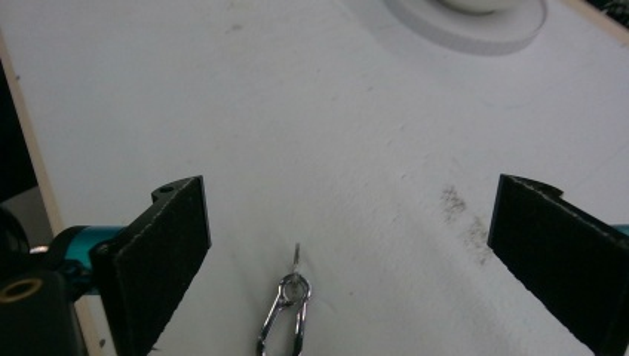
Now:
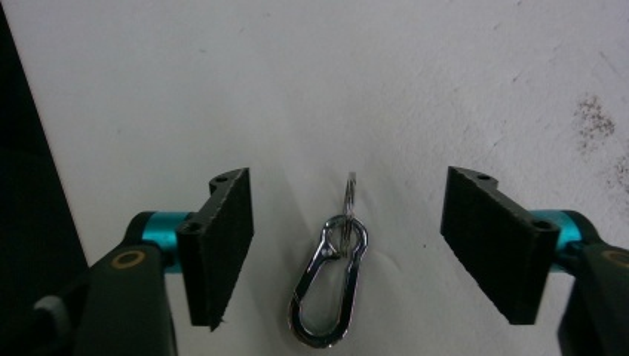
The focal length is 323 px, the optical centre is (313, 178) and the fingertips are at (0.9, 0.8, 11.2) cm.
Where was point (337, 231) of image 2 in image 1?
[289, 286]
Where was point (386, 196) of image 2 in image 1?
[322, 259]
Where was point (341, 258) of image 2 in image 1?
[293, 305]
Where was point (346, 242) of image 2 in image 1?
[296, 294]
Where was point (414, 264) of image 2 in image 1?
[345, 308]
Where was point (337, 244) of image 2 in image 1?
[289, 295]
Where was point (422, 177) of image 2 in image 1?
[346, 245]
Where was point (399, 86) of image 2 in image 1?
[328, 184]
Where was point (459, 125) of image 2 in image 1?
[369, 208]
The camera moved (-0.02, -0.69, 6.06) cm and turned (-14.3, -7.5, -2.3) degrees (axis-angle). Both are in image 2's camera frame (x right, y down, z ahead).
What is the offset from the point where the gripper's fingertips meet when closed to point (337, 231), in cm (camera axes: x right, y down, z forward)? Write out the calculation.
In image 1: (289, 286)
Lens distortion: small
Corrected for the turn = (289, 286) rotated by (14.3, 7.5, 2.3) degrees = (329, 201)
Shift in y = 201 - 231 = -30 px
Pixels from centre = 201 - 178 = 23 px
Depth = (focal length × move down - pixels from centre × move ahead) / shift = (323 × (-0.69) - 23 × 6.06) / (-30) = (-222.87 - 139.38) / (-30) = -362.25 / (-30) = 12.1 cm
Right of the camera = (x - centre x) × depth / focal length = (337 - 313) × 12.1 / 323 = 0.9 cm
Down from the camera = (y - centre y) × depth / focal length = (231 - 178) × 12.1 / 323 = 2.0 cm
Offset = (right, down, depth) - fingertips = (0.9, 2.0, 12.1) - (0.9, 0.8, 11.2) = (0.0, 1.2, 0.9) cm
If I closed now, would that point be between the fingertips? maybe
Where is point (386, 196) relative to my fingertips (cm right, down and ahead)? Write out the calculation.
In image 1: (322, 259)
Lens distortion: small
Corrected for the turn = (322, 259) rotated by (14.3, 7.5, 2.3) degrees = (362, 178)
Shift in x = 362 - 386 = -24 px
Pixels from centre = 362 - 313 = 49 px
Depth = (focal length × move right - pixels from centre × move ahead) / shift = (323 × (-0.02) - 49 × 6.06) / (-24) = (-6.46 - 296.94) / (-24) = -303.4 / (-24) = 12.6 cm
Right of the camera = (x - centre x) × depth / focal length = (386 - 313) × 12.6 / 323 = 2.8 cm
Down from the camera = (y - centre y) × depth / focal length = (196 - 178) × 12.6 / 323 = 0.7 cm
Offset = (right, down, depth) - fingertips = (2.8, 0.7, 12.6) - (0.9, 0.8, 11.2) = (1.9, -0.1, 1.4) cm
If I closed now, would that point be between the fingertips? maybe
